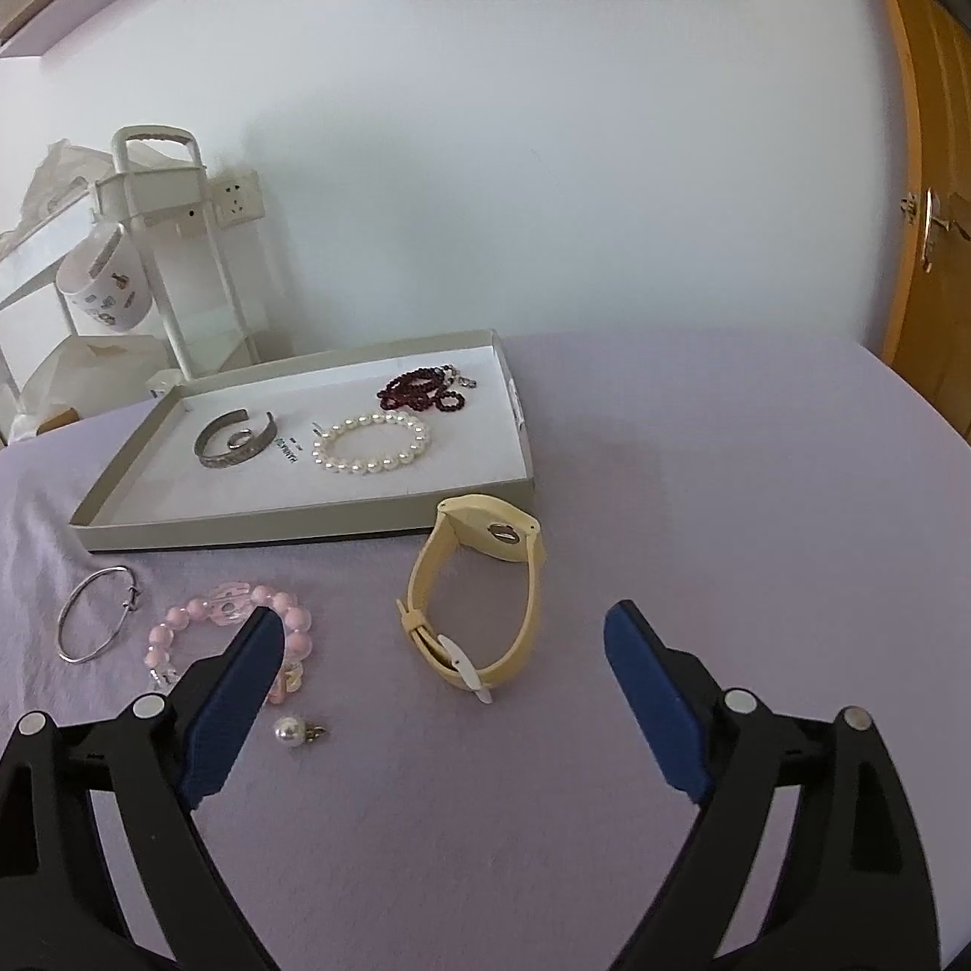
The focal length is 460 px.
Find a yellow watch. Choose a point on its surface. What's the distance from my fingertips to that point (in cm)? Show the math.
Where the fingertips would meet: pixel (448, 611), depth ~ 12.9 cm
Yellow watch: pixel (485, 523), depth ~ 19.0 cm
Ahead = object depth - fingertip depth = 19.0 - 12.9 = 6.1 cm
Right of the fingertips ~ 1.6 cm
Down from the fingertips ~ -2.0 cm
Total distance = sqrt(ahead**2 + right**2 + down**2) = sqrt(6.1**2 + 1.6**2 + (-2.0)**2) = 6.6 cm
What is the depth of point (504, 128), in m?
0.528
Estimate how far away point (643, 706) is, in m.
0.082
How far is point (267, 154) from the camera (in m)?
0.543
